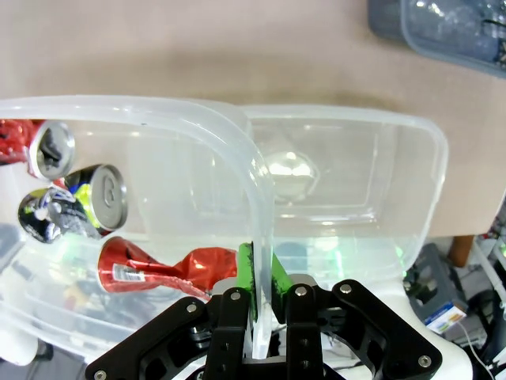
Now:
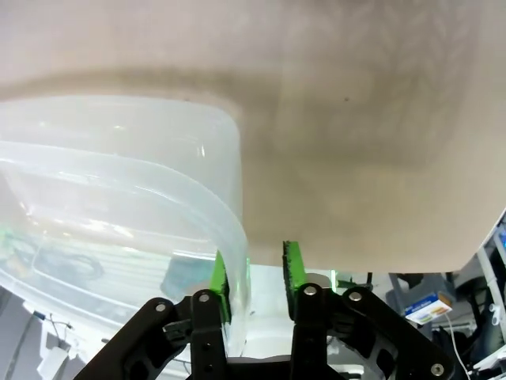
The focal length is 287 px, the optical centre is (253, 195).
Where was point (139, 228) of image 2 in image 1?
[311, 214]
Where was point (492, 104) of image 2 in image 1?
[493, 129]
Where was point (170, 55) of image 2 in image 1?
[366, 106]
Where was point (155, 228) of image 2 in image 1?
[324, 212]
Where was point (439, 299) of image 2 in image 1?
[454, 306]
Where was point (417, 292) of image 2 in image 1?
[432, 304]
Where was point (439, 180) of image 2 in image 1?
[472, 171]
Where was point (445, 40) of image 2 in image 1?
[474, 103]
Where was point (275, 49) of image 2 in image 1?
[412, 108]
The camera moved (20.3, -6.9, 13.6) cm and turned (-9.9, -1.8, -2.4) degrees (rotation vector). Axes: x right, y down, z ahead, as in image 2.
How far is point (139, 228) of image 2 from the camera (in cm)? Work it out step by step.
Match in image 1: (311, 214)
Lens distortion: too large to triangulate
Depth by eye ≈ 25.9 cm
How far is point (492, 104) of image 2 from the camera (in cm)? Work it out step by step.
Match in image 1: (493, 129)
Lens distortion: too large to triangulate
Depth by eye ≈ 14.2 cm
